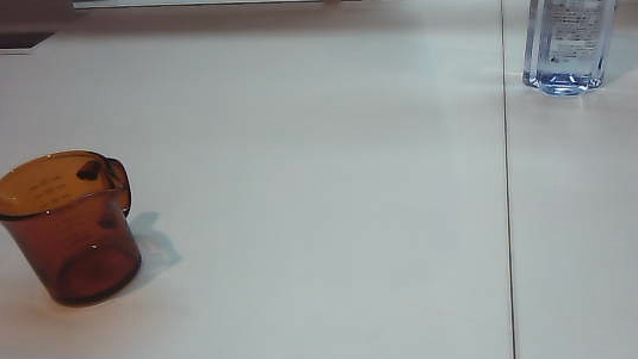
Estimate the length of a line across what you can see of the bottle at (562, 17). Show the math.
Actual size ≈ 5.9 cm
Edges: (529, 13), (612, 23)
Size in the image = √((612 - 529)² + (23 - 13)²) = 84 px
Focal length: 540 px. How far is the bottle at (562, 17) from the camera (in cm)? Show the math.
Depth = focal length · actual size / size in the image = 540 · 5.9 / 84 = 37.9 cm
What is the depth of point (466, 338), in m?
0.250
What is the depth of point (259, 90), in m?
0.481
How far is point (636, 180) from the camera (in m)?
0.334
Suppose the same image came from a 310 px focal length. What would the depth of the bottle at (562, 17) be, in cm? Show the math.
Depth = focal length · actual size / size in the image = 310 · 5.9 / 84 = 21.8 cm
